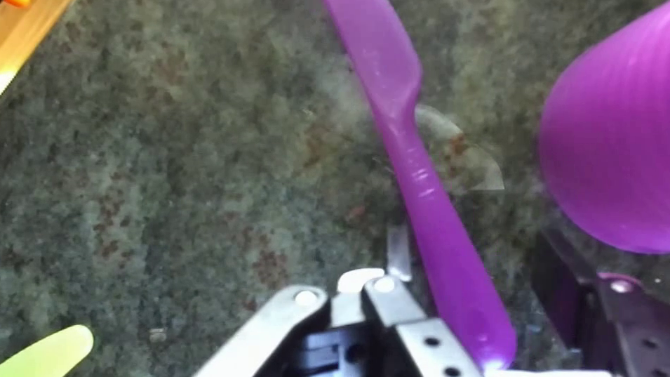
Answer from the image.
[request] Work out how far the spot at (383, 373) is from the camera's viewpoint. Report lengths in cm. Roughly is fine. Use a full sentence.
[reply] The spot at (383, 373) lies at roughly 10cm from the camera.
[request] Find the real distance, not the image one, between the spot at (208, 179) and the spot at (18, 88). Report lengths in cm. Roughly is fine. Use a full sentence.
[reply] The actual distance between the spot at (208, 179) and the spot at (18, 88) is close to 8cm.
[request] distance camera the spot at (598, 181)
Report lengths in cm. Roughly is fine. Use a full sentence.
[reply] The spot at (598, 181) sits 13cm from the camera.
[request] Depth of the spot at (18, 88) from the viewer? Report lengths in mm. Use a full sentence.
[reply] From where the picture was taken, the spot at (18, 88) is about 208mm away.
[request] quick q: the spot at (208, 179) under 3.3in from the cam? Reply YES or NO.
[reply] NO.
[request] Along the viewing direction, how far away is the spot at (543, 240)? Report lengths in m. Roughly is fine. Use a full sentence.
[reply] The z-distance from the camera to the spot at (543, 240) is 0.16m.
